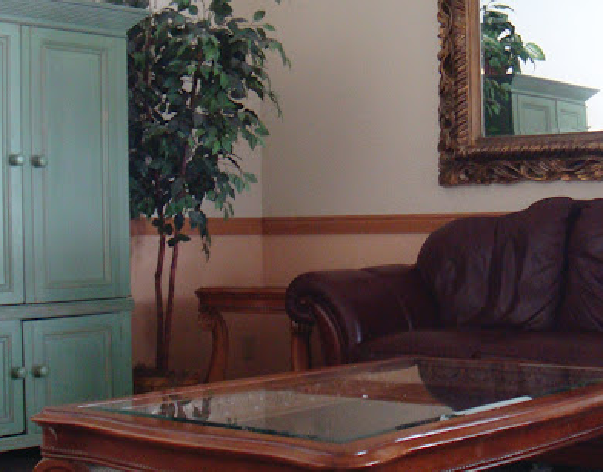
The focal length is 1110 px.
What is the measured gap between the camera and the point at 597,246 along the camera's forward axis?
12.2 ft

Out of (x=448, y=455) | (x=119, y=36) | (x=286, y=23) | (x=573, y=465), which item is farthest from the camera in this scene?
(x=286, y=23)

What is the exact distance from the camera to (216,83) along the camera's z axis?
13.4ft

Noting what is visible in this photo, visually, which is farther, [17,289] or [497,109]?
[497,109]

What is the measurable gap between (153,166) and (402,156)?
42.4 inches

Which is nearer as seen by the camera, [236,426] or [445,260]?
[236,426]

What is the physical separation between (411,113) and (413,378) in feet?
7.27

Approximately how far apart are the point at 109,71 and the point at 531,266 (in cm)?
160

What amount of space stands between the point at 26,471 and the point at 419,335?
137 centimetres

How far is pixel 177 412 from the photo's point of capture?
2040mm

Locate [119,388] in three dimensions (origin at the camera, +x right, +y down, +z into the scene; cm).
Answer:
(-62, 52, 380)

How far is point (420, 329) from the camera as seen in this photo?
380 centimetres

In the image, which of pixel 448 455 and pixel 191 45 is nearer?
pixel 448 455

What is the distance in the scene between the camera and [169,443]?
72.3 inches

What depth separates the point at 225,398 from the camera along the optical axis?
224 centimetres

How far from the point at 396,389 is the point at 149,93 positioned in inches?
83.8

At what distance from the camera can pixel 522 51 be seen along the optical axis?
13.9ft

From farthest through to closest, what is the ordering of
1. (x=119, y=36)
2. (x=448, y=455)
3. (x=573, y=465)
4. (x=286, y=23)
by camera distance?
1. (x=286, y=23)
2. (x=119, y=36)
3. (x=573, y=465)
4. (x=448, y=455)

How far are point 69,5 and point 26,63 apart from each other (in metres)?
0.25

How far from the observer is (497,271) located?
13.0 feet

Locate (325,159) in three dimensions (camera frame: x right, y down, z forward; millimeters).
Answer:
(105, -338, 4883)

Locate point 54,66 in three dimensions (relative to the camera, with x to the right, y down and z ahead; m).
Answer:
(-0.81, -0.56, 3.66)

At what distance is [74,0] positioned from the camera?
12.0 feet
